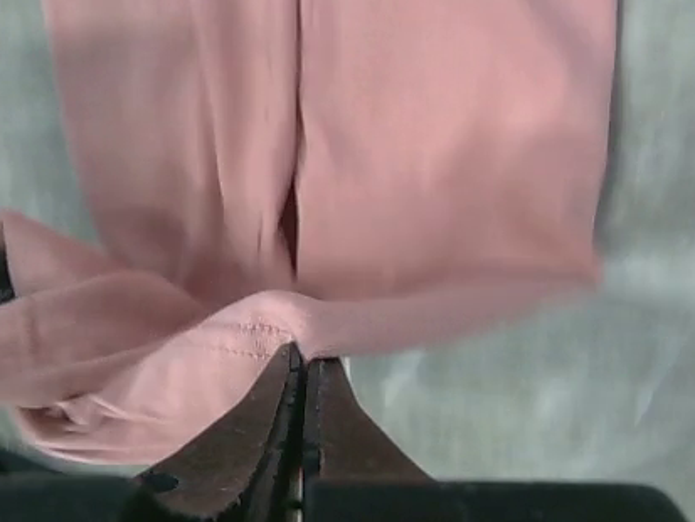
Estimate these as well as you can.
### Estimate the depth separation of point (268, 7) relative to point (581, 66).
39 millimeters.

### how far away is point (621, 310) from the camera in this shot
220 millimeters.

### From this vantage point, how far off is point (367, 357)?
270 millimeters.

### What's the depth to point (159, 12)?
263 millimeters.

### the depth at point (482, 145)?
217 millimeters.

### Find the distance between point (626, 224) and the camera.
212 millimeters.

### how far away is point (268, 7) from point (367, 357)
139 millimeters.

